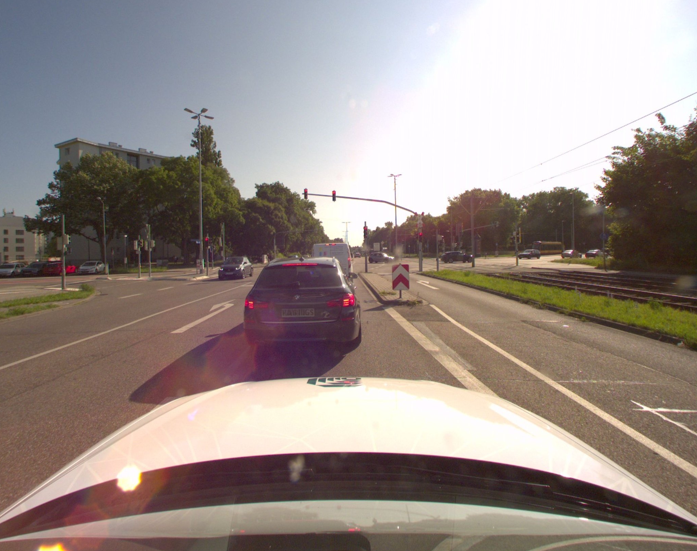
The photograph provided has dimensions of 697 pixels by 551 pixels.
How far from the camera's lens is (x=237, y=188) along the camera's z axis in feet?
194

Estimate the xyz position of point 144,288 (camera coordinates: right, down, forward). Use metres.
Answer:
(-11.05, 0.67, 17.20)

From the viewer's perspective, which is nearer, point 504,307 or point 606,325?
point 606,325

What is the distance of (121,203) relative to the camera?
44.7 metres

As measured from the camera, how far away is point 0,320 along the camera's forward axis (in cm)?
847

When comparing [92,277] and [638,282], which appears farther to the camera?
[92,277]

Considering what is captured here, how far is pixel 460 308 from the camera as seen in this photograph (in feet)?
30.0

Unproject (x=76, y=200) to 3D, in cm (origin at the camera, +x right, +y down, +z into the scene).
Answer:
(-3843, -1038, 4356)

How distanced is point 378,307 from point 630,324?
5239mm

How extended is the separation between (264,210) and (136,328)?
2046 inches

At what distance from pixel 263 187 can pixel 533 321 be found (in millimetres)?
64484

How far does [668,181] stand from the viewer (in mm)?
23239

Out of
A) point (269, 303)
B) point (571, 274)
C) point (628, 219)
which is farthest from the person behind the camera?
point (628, 219)

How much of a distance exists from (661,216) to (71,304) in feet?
114

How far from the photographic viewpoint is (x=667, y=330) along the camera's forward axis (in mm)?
6334

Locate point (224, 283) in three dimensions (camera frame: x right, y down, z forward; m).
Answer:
(-7.34, 0.42, 19.01)

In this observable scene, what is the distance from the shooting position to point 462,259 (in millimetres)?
47460

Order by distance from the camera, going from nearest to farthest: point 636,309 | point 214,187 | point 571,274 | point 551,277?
1. point 636,309
2. point 551,277
3. point 571,274
4. point 214,187

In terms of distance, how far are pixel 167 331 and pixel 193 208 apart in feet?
141

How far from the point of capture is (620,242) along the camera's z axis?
2955 centimetres

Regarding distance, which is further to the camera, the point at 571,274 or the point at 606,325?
the point at 571,274

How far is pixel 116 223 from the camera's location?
50563mm

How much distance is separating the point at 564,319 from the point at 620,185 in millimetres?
25301
